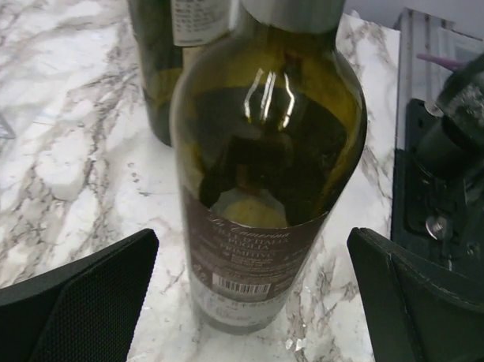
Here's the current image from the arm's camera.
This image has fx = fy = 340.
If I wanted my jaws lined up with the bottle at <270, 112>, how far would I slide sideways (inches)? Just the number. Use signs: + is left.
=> -0.3
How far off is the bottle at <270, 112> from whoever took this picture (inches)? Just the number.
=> 4.0
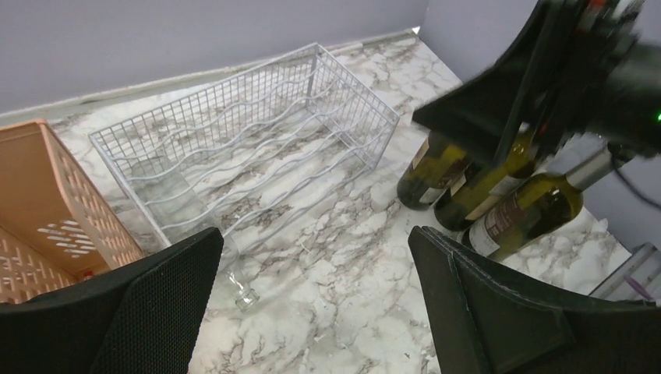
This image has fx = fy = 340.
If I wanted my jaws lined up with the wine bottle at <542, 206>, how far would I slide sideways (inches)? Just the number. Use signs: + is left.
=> -11.0
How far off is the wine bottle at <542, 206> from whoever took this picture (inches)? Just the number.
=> 17.1
